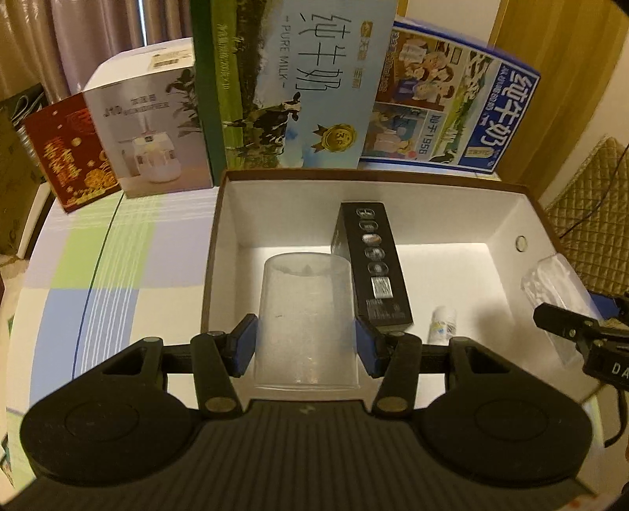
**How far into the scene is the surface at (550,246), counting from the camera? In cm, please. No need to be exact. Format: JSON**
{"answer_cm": 24}

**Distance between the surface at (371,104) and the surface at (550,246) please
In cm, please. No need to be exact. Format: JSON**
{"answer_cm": 27}

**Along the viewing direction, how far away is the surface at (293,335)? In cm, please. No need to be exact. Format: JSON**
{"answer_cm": 13}

